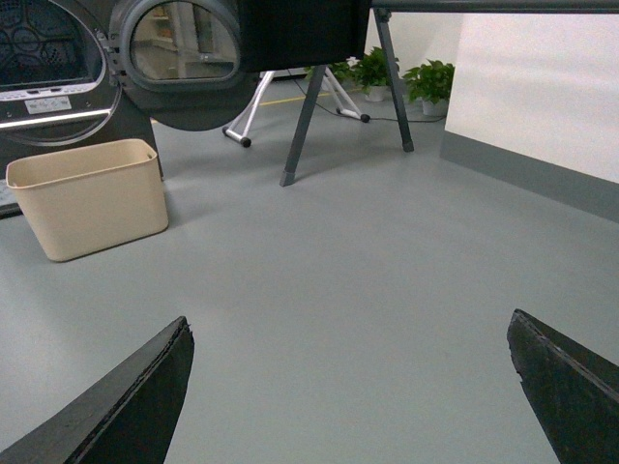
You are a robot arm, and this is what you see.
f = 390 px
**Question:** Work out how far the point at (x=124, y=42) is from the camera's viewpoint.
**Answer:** 108.2 cm

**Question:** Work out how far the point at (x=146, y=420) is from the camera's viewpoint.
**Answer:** 7.7 cm

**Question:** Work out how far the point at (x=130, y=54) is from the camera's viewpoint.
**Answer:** 109.6 cm

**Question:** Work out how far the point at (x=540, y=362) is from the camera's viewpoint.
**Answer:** 8.6 cm

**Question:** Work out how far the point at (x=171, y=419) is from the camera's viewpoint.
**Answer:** 8.8 cm

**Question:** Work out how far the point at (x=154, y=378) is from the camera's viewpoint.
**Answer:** 7.9 cm

